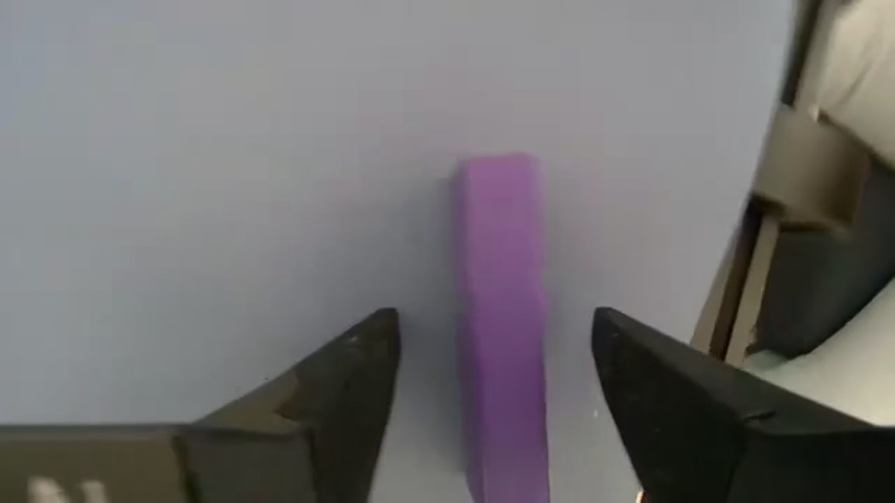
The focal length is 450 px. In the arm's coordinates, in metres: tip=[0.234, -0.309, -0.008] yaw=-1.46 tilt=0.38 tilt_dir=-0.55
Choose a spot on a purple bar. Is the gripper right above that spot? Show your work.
Purple bar: pixel (499, 322)
Going straight down, the gripper lands at: (493, 335)
Error right in the picture ≈ -0.005 m
Error up in the picture ≈ 0.008 m
Picture right, in the arm's axes = (cos(yaw), sin(yaw)) = (cos(-1.46), sin(-1.46)) = (0.111, -0.994)
Picture up, in the arm's axes = (-sin(yaw), cos(yaw)) = (0.994, 0.111)
Move = error right * picture right + error up * picture up = -0.005 * (0.111, -0.994) + 0.008 * (0.994, 0.111) = (0.007, 0.006) m
Goal = tip + move = (0.234, -0.309) + (0.007, 0.006) = (0.241, -0.303) m
Length of the move = sqrt(0.007^2 + 0.006^2) = 0.009 m
Lined up (within 0.02 m)? 0.009 < 0.02, so yes
